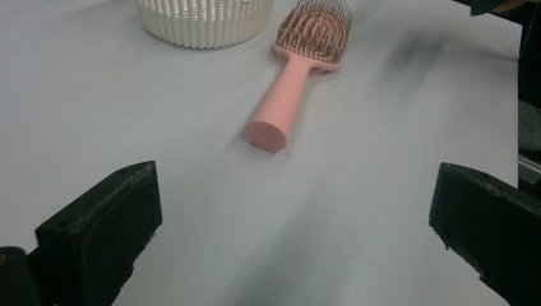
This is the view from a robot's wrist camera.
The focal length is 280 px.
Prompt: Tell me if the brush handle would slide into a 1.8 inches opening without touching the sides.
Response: Yes.

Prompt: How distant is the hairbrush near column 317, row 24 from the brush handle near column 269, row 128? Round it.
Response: 7 inches.

